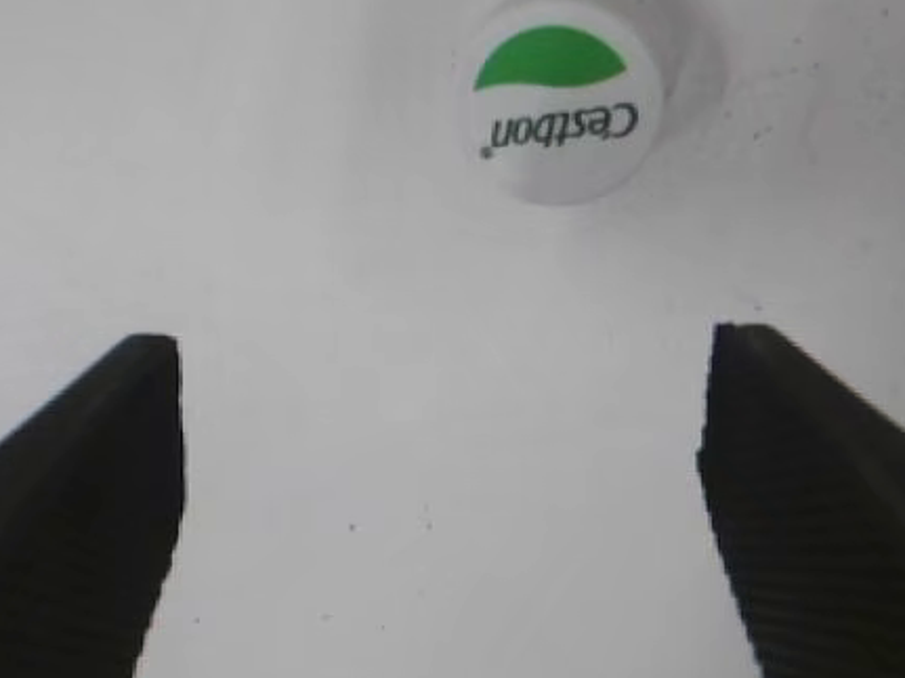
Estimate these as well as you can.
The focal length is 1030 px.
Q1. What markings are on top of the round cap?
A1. It has a green curved shape and the word "Cestbon" printed in dark letters.

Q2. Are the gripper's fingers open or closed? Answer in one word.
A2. Open

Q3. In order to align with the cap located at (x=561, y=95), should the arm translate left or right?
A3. right

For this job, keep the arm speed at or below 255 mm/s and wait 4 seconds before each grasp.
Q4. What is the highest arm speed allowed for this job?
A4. 255 mm/s

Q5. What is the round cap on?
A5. a white surface

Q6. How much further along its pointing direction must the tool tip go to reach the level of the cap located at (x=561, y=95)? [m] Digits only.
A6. 0.039

